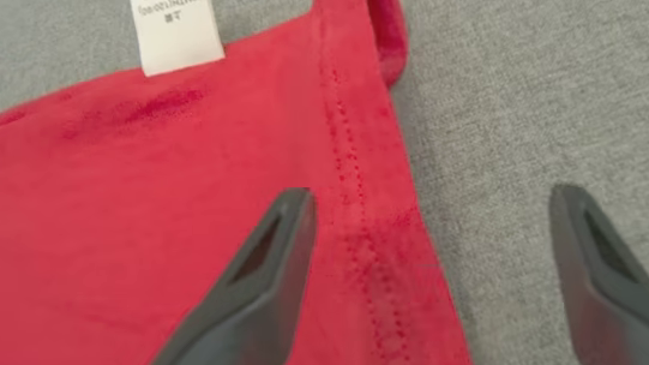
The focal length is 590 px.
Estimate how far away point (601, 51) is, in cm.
15.7
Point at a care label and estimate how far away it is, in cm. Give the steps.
Location: (178, 15)
Opposite edges: (134, 25), (212, 6)
Size in the image = √((212 − 134)² + (25 − 6)²) = 80 px
Real size ≈ 2.6 cm
Distance from the camera = focal length × real size ÷ size in the image = 590 × 2.6 ÷ 80 = 19.2 cm
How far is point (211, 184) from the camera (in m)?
0.17
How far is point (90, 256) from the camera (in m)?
0.17
